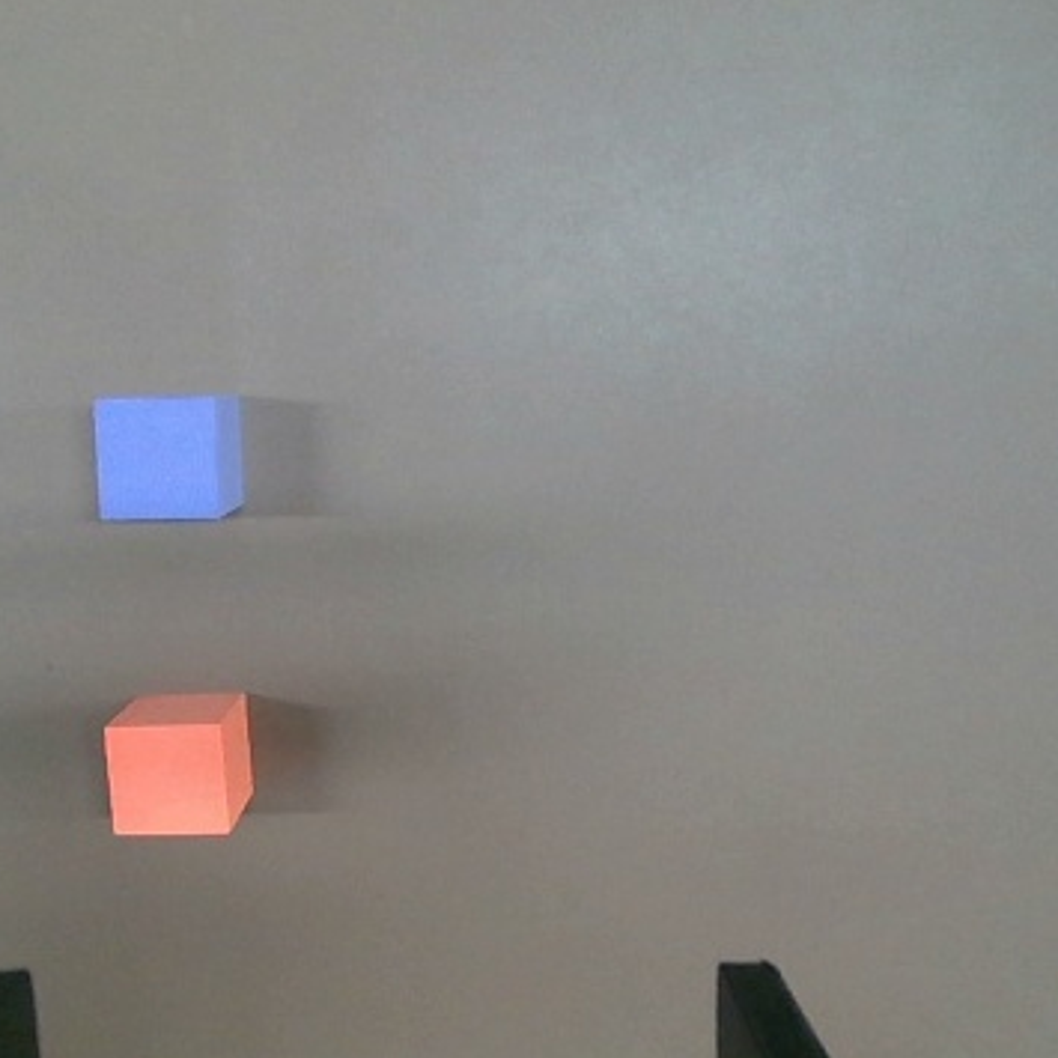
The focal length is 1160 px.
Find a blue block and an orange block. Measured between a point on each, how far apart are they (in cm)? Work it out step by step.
Blue block: pixel (165, 448), depth ≈ 57.0 cm
Orange block: pixel (180, 755), depth ≈ 59.9 cm
Difference in the image plane ≈ 15.7 cm
Depth difference = 59.9 − 57.0 = 2.9 cm
Straight-line distance = √(difference in the image plane² + depth difference²) = √(15.7² + 2.9²) = 16.0 cm
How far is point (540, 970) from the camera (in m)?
0.678
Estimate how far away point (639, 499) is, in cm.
62.6
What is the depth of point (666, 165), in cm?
59.4
